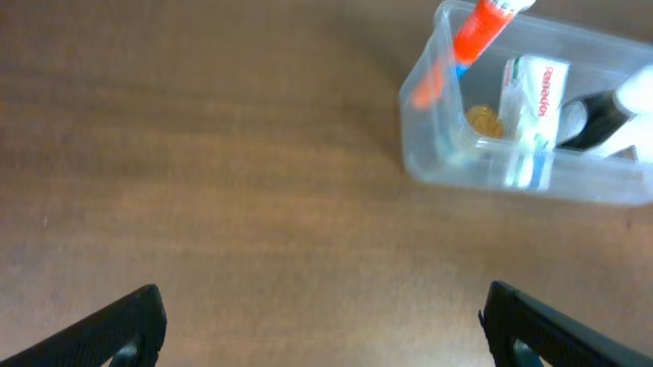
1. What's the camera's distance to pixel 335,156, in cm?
The depth is 30.3 cm.
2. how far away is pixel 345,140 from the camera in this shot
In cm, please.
I'd say 31.1 cm.
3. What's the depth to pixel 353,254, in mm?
Roughly 274 mm.
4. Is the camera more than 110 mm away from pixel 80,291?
yes
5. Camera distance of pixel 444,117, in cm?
Depth: 25.1 cm.
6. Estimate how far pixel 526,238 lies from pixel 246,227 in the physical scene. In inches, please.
Roughly 10.4 in.
